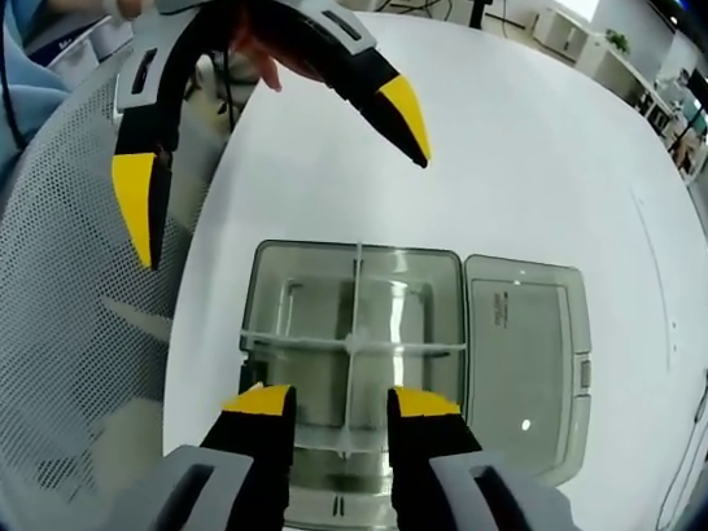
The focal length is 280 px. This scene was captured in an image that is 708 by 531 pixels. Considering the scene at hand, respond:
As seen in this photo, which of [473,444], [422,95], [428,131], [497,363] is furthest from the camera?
[422,95]

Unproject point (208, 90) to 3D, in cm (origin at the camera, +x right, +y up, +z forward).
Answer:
(-56.7, 69.9, 80.7)

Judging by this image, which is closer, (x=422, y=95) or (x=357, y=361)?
(x=357, y=361)

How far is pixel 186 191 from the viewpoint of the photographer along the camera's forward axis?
0.218 m

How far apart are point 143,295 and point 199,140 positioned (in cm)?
16.0

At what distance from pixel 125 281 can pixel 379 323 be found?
22.3 centimetres

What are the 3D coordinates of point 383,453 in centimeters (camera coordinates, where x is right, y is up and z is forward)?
(2.0, -12.1, 14.6)

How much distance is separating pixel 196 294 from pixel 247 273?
0.147 feet

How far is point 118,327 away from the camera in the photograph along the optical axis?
6.80 inches

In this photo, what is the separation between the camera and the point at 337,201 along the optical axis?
0.705 feet

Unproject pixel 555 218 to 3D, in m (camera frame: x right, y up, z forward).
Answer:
(0.202, 0.047, 0.217)

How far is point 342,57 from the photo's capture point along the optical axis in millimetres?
106

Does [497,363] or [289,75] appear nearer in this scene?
[497,363]

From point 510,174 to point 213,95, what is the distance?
3.664ft

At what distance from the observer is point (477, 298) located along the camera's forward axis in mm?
156

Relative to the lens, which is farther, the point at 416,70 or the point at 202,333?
the point at 416,70

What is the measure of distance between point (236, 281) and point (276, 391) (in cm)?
11.4

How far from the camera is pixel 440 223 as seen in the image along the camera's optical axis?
0.687ft

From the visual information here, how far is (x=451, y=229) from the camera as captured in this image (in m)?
0.208

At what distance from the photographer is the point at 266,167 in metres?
0.229

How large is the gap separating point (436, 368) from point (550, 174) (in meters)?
0.252

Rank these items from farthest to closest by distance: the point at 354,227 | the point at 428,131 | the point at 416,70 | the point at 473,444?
the point at 416,70, the point at 428,131, the point at 354,227, the point at 473,444

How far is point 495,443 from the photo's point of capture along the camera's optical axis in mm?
125
